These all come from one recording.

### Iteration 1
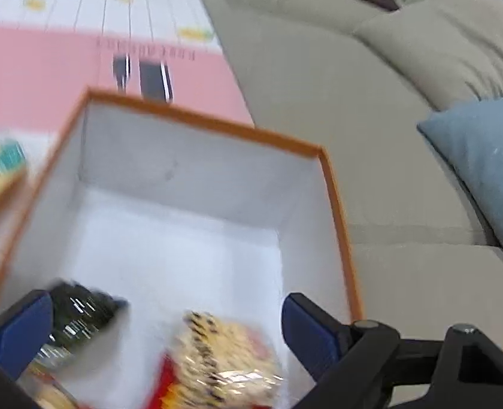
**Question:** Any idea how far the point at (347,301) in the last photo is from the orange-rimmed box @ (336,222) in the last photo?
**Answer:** 2.7 inches.

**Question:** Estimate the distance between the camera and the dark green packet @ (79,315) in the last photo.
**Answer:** 11.5 inches.


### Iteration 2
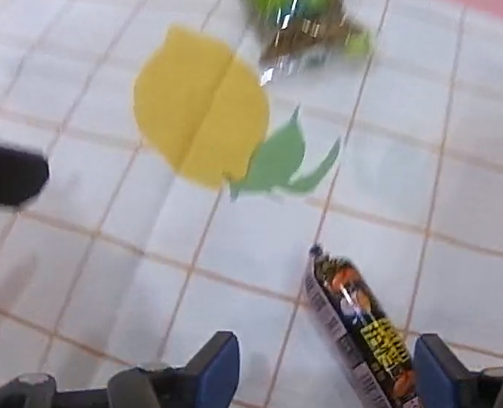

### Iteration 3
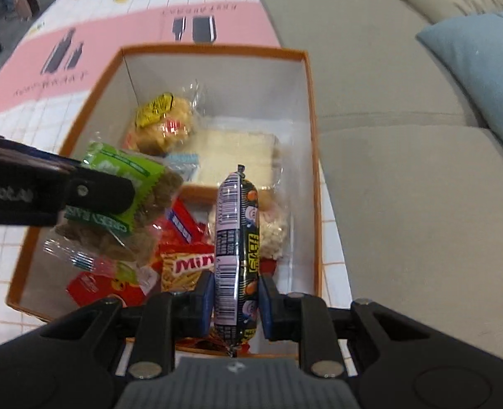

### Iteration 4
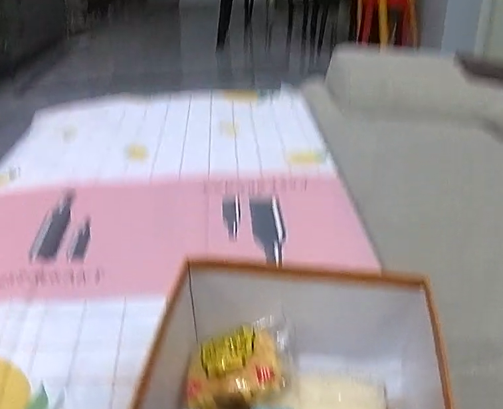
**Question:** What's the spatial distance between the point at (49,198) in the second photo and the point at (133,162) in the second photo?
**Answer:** 1.8 inches.

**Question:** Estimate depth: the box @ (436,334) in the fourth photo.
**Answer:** 13.9 inches.

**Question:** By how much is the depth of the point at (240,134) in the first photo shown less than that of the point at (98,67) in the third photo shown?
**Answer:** 3.4 inches.

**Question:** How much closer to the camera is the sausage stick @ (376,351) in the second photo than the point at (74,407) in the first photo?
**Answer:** 1.8 inches.

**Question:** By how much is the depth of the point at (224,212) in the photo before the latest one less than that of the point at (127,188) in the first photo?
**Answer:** 10.6 inches.

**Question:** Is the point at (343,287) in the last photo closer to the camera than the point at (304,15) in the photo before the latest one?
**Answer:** Yes.

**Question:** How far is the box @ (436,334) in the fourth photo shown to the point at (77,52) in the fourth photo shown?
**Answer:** 146.0 inches.

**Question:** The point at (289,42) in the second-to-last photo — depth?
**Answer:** 20.3 inches.

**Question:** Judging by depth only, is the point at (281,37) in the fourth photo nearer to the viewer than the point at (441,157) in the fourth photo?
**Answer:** No.

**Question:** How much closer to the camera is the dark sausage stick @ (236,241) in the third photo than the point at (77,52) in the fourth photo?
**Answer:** 132.8 inches.

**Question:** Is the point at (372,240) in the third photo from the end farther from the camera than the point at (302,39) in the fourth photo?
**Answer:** No.

